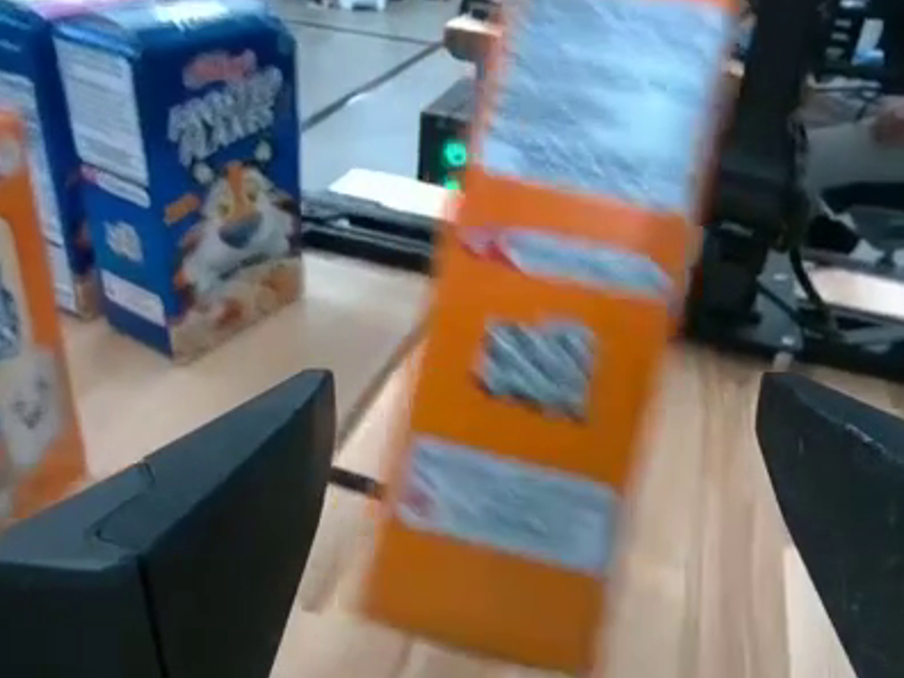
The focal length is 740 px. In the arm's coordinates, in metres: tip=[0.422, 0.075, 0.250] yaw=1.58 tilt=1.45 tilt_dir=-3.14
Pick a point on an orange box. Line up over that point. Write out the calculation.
Orange box: pixel (567, 247)
Where the gripper would land: (540, 517)
Offset right in the image ≈ 0.001 m
Offset up in the image ≈ 0.023 m
Image right, in the arm's axes = (cos(yaw), sin(yaw)) = (cos(1.58), sin(1.58)) = (-0.009, 1.000)
Image up, in the arm's axes = (-sin(yaw), cos(yaw)) = (-1.000, -0.009)
Move = offset right · image right + offset up · image up = 0.001 · (-0.009, 1.000) + 0.023 · (-1.000, -0.009) = (-0.023, 0.001) m
New position = tip + move = (0.422, 0.075) + (-0.023, 0.001) = (0.399, 0.076) m
Length of the move = √((-0.023)² + 0.001²) = 0.023 m
Lined up to begin with (within 0.02 m)? 0.023 ≥ 0.02, so no
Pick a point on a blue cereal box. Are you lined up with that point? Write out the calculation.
Blue cereal box: pixel (5, 17)
Where the gripper would land: (540, 517)
Offset right in the image ≈ -0.177 m
Offset up in the image ≈ 0.171 m
Image right, in the arm's axes = (cos(yaw), sin(yaw)) = (cos(1.58), sin(1.58)) = (-0.009, 1.000)
Image up, in the arm's axes = (-sin(yaw), cos(yaw)) = (-1.000, -0.009)
Move = offset right · image right + offset up · image up = -0.177 · (-0.009, 1.000) + 0.171 · (-1.000, -0.009) = (-0.169, -0.179) m
New position = tip + move = (0.422, 0.075) + (-0.169, -0.179) = (0.253, -0.104) m
Length of the move = √((-0.169)² + (-0.179)²) = 0.246 m
Lined up (within 0.02 m)? 0.246 ≥ 0.02, so no
